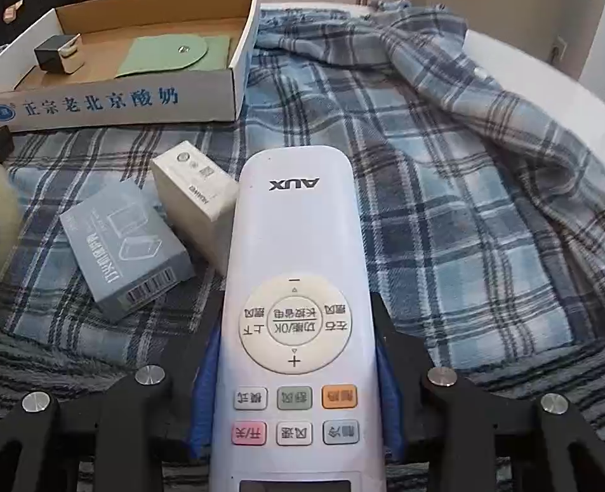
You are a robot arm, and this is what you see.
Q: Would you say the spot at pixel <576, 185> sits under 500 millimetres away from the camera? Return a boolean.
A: True
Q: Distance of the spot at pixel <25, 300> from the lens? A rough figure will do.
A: Approx. 163 millimetres.
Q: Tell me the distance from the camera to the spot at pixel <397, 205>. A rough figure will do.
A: Approx. 204 millimetres.
